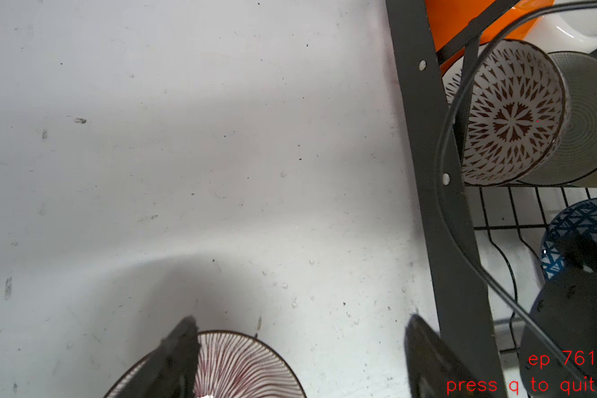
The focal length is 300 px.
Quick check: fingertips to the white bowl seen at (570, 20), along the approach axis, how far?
About 27.0 cm.
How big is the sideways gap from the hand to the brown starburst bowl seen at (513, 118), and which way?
Right by 18.9 cm.
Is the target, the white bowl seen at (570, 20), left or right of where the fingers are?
Right.
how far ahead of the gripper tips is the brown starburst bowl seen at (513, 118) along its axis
About 18.6 cm.
